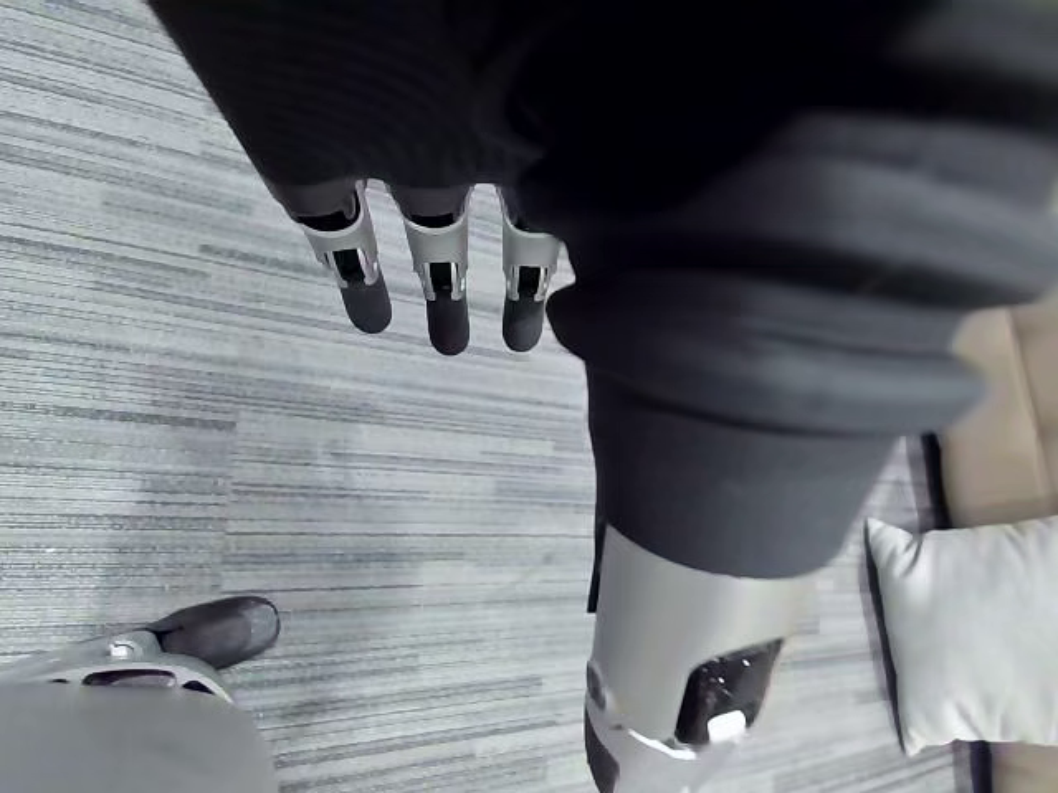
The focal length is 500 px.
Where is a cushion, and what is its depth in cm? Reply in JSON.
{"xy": [967, 593], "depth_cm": 90.4}
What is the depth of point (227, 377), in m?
0.552
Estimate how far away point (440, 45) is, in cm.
5.8
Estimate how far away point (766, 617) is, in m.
0.066
